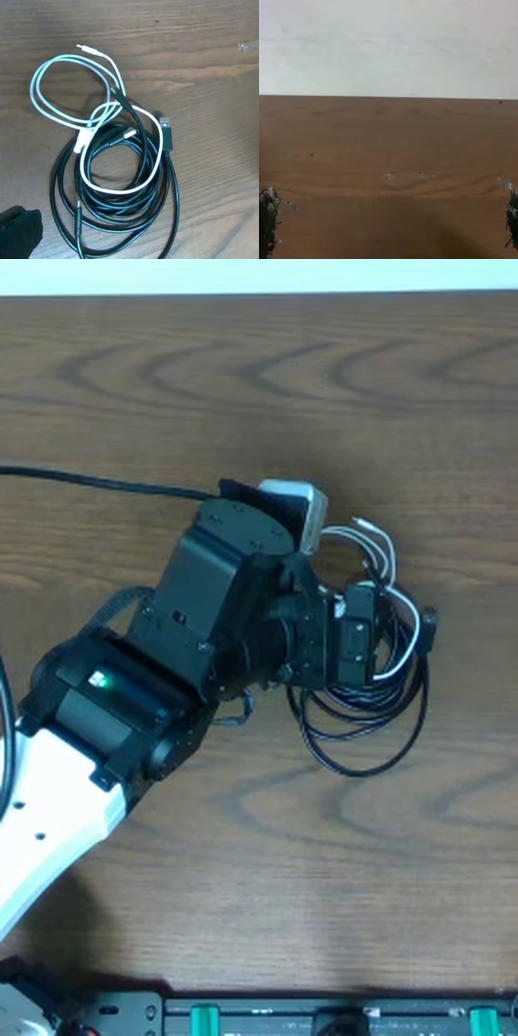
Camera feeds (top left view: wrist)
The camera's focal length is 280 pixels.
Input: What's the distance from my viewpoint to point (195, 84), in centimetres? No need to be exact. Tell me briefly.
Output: Point (195, 84) appears at a camera distance of 37 cm.
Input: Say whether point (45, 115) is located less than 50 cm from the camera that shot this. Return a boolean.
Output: True
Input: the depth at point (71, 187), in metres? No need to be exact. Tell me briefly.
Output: The z-distance from the camera to point (71, 187) is 0.30 m.
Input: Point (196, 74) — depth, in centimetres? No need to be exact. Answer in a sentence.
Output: From where the picture was taken, point (196, 74) is about 37 cm away.
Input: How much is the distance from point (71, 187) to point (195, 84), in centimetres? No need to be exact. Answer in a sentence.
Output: Taking depth into account, point (71, 187) and point (195, 84) are 20 cm apart.
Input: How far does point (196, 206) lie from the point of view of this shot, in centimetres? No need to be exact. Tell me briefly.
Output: Point (196, 206) sits 33 cm from the camera.
